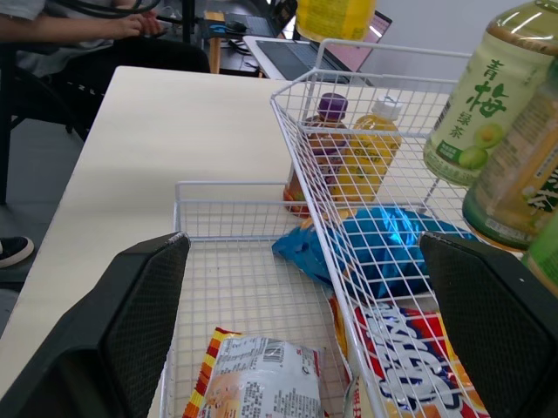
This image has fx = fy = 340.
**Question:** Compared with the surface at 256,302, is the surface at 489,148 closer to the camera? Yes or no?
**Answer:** Yes.

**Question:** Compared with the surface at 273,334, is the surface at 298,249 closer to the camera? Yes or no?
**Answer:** Yes.

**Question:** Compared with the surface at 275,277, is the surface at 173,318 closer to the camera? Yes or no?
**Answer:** Yes.

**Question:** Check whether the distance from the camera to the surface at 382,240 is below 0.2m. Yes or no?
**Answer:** No.

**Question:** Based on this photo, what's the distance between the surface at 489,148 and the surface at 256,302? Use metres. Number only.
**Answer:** 0.231

